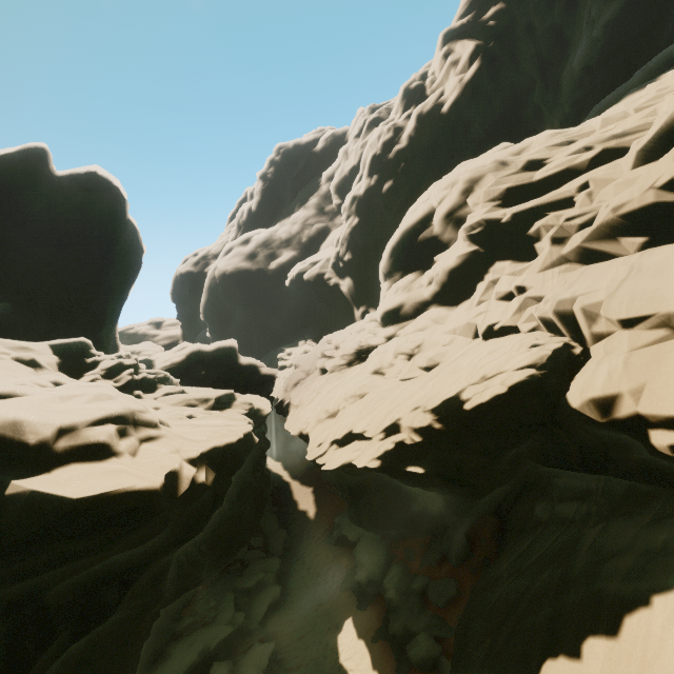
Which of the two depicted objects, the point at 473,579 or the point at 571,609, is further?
the point at 473,579

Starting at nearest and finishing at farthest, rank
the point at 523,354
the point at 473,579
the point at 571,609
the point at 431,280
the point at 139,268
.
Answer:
the point at 571,609
the point at 523,354
the point at 473,579
the point at 431,280
the point at 139,268

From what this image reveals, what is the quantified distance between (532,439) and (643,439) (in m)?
5.07

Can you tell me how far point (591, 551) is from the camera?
10445 mm

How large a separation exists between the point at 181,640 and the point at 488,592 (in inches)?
634

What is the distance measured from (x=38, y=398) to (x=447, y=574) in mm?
18833

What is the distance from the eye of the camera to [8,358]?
11.2 metres

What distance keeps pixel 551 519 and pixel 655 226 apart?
41.1ft

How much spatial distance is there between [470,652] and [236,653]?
13.1m

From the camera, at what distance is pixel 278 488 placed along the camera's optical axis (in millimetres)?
37281

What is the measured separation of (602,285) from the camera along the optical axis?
11.4 metres

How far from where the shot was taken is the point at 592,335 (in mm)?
11281

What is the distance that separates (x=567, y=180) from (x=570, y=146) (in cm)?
226

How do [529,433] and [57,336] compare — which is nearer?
[529,433]

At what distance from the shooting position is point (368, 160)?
4644 centimetres

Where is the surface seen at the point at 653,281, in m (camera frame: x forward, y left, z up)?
(9.91, -9.30, 1.63)

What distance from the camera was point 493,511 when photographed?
58.1 ft

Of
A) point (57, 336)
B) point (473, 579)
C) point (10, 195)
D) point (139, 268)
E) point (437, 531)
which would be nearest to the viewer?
point (473, 579)

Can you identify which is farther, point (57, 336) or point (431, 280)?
point (57, 336)

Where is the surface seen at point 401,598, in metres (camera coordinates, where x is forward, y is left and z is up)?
(17.61, -3.38, -13.67)

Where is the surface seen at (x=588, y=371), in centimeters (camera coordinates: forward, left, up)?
(1022, -762, -104)

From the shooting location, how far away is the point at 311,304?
58.1 meters

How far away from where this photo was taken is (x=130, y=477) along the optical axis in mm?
5676
